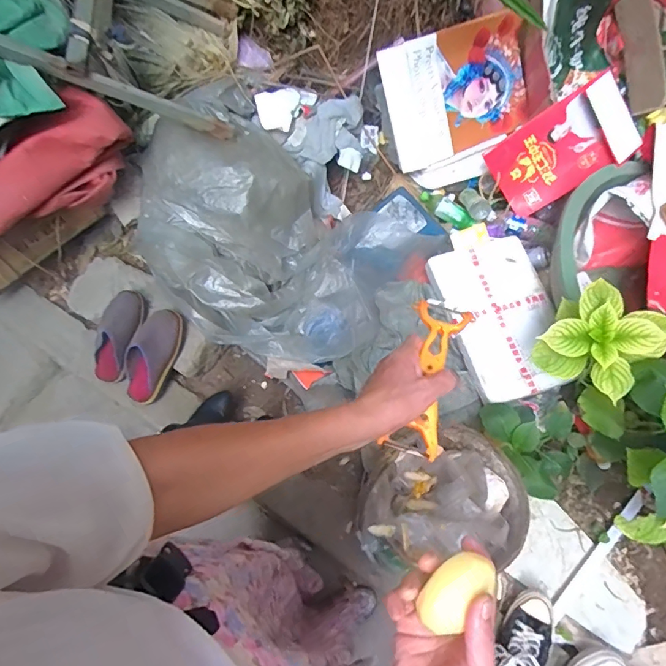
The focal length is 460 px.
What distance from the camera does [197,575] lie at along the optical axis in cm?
47.2

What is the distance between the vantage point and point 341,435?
0.42 m

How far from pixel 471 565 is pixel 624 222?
3.842ft

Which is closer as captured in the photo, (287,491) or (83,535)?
(83,535)

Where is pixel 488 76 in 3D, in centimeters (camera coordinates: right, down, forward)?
(45.7, -75.6, 134.9)

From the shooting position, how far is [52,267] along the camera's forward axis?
131.7cm

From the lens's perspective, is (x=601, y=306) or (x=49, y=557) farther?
(x=601, y=306)

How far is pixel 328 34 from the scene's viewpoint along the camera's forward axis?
4.840 ft

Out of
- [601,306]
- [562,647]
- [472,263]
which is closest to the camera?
[601,306]

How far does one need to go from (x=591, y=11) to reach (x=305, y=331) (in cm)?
120.5

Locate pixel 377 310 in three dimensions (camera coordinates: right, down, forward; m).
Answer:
(0.126, -0.063, 1.296)

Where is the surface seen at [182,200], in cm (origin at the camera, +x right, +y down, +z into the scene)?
(-39.3, -34.7, 121.5)

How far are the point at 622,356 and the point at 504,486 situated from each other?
13.56 inches

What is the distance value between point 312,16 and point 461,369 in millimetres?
1172

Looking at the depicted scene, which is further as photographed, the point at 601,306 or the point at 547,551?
the point at 547,551

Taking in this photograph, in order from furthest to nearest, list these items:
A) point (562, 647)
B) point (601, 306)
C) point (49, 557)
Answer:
point (562, 647), point (601, 306), point (49, 557)

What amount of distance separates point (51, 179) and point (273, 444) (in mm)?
1031

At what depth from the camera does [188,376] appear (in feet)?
3.95

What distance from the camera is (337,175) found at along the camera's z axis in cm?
145.0

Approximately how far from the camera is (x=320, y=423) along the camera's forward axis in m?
0.41

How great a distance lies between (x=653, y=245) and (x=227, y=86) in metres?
1.20

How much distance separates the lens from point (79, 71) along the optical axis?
0.99 meters

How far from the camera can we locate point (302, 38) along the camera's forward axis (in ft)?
4.68
